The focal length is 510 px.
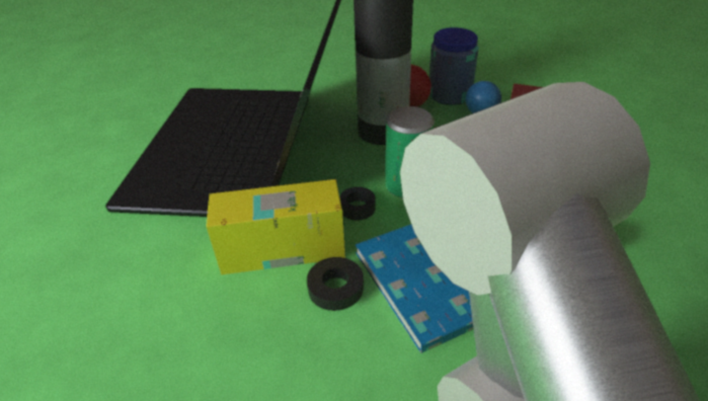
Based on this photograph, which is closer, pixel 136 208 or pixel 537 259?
pixel 537 259

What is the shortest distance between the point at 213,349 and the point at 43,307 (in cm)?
22.8

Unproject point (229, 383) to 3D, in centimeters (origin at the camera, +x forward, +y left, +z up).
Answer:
(53.5, 13.1, -19.3)

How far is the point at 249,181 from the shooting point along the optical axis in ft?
2.53

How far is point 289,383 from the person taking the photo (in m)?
0.53

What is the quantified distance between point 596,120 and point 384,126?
55.8cm

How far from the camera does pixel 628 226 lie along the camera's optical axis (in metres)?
0.69

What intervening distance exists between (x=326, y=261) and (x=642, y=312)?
0.43 metres

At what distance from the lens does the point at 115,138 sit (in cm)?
89.4

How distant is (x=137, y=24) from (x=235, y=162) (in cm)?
71.0

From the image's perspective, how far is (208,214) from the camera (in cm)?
60.6

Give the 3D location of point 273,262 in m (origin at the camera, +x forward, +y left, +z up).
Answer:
(0.646, 0.103, -0.079)

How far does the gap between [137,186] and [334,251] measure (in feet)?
1.11

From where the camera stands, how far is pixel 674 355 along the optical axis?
233mm

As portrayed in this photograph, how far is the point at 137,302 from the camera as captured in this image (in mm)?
620

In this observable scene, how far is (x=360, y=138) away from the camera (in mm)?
870

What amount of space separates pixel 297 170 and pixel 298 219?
217 millimetres

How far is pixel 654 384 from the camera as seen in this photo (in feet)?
0.72

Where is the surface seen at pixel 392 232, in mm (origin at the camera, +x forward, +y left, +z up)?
(673, -51, -43)
